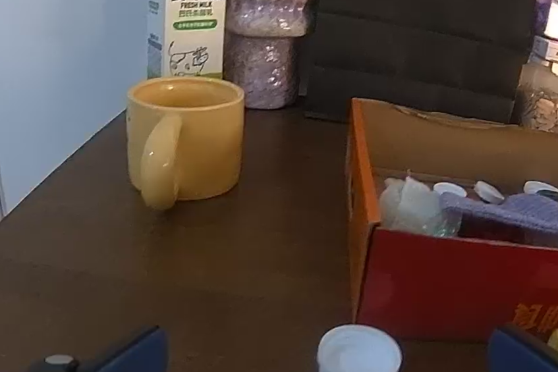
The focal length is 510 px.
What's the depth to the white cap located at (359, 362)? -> About 0.238 m
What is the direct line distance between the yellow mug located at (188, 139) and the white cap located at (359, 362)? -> About 0.211 m
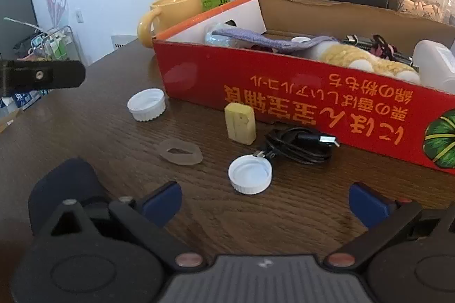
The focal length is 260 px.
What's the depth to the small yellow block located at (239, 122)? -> About 0.204 m
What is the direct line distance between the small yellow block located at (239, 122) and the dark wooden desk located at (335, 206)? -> About 0.096 m
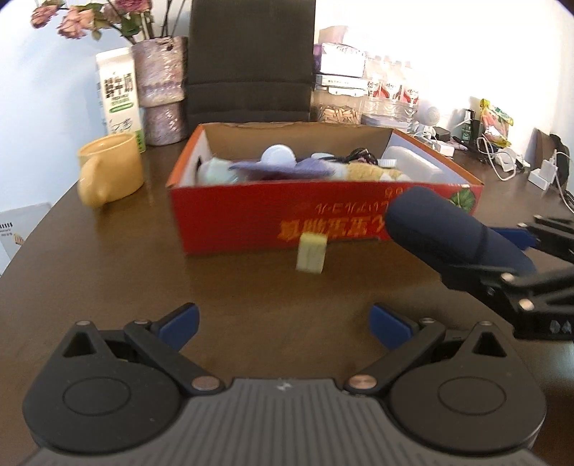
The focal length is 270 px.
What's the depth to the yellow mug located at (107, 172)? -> About 0.291 m
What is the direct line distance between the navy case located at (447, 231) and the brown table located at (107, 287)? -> About 0.270 m
